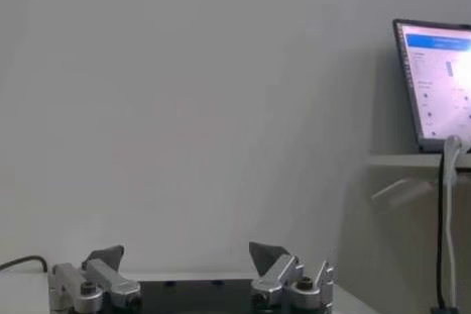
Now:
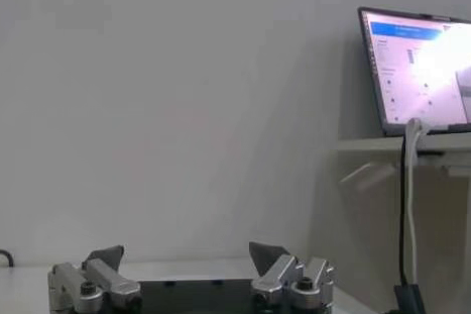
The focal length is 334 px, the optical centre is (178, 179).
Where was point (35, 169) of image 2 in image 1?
[71, 180]
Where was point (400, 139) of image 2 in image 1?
[438, 156]
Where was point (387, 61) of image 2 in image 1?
[424, 74]
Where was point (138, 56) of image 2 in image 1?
[170, 71]
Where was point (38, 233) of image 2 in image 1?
[72, 242]
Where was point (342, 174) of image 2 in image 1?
[374, 188]
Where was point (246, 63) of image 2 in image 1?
[276, 77]
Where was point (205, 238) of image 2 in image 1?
[233, 251]
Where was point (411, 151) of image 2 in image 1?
[450, 169]
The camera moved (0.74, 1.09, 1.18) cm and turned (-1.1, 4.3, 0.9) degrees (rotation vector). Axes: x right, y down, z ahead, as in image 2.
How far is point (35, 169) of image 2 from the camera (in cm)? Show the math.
Same point in image 1: (71, 180)
Lens distortion: small
With the camera's turn undone = (71, 180) rotated by (1.1, -4.3, -0.9) degrees = (43, 175)
Disparity in x = 43 − 35 = 8 px, too small to triangulate
Depth by eye ≈ 55.9 cm
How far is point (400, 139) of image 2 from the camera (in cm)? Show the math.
Same point in image 1: (438, 156)
Lens distortion: small
With the camera's turn undone = (438, 156) rotated by (1.1, -4.3, -0.9) degrees = (400, 147)
Disparity in y = 147 − 139 = 8 px, too small to triangulate
Depth by eye ≈ 47.3 cm
